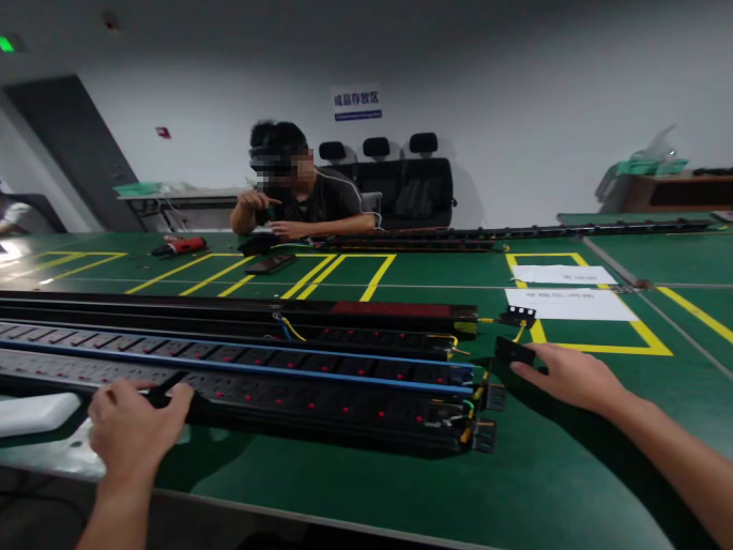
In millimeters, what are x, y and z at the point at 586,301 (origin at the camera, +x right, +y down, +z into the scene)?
(443, 73, 638)

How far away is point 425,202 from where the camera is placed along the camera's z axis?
279.5 centimetres

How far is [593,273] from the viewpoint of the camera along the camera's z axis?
0.771m

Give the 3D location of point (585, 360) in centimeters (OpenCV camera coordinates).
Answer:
(26.8, 13.8, 37.6)

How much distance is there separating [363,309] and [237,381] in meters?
0.255

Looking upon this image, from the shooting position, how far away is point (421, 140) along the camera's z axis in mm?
2782

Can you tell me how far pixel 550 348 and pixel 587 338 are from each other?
165 millimetres

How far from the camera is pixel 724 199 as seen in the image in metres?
1.721

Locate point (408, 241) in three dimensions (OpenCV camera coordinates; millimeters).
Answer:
(137, -135, 1068)

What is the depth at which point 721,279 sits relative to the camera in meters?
0.693

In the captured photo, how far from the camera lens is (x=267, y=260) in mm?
1075

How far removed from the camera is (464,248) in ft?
3.319

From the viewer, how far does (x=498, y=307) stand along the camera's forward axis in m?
0.630

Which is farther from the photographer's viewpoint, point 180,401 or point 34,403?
point 34,403

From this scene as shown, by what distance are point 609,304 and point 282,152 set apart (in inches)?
44.01

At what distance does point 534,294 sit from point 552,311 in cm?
8.9

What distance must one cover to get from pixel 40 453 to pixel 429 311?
0.590 metres

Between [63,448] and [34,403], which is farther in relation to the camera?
[34,403]

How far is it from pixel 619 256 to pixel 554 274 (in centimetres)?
26.1

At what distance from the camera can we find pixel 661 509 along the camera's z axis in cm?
24.5
